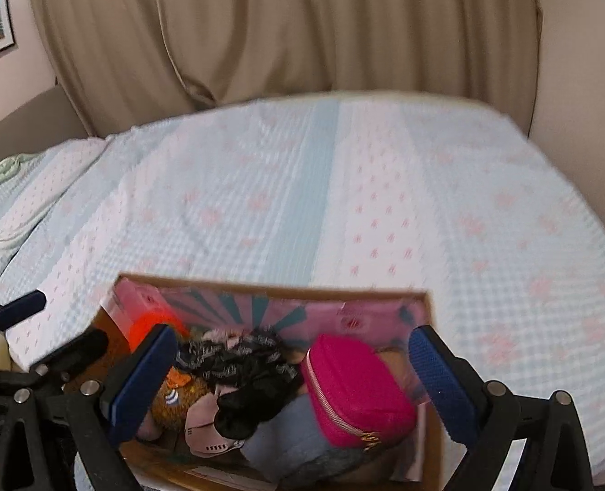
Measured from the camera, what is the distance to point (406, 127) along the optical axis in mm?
609

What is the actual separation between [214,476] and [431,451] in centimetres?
15.1

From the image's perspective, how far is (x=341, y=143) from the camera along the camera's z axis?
0.589 meters

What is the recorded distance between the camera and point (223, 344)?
237 millimetres

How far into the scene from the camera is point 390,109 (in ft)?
2.269

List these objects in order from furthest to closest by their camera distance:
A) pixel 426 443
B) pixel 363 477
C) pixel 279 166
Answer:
pixel 279 166, pixel 363 477, pixel 426 443

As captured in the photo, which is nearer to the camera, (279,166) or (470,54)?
(279,166)

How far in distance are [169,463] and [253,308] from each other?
0.516 ft

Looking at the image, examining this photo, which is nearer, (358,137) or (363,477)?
(363,477)

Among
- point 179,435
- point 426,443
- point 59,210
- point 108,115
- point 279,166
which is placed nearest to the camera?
point 426,443

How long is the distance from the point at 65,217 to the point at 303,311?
800mm

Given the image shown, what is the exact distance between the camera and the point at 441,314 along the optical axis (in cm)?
28.2

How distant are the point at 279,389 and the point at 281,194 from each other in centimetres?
35.6

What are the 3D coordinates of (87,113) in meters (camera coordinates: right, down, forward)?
(-1.113, -0.699, 1.023)

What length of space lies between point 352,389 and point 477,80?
1.140m

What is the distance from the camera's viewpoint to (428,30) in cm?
68.5

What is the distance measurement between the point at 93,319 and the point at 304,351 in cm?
21.9

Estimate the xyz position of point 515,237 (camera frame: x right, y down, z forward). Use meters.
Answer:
(0.322, -0.013, 0.334)

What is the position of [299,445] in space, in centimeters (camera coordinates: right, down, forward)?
(-0.1, 13.1, 15.0)

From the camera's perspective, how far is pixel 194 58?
2.579ft

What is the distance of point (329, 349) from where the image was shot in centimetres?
20.3

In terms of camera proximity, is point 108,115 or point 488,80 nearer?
point 488,80

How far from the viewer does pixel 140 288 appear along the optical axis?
0.865 feet
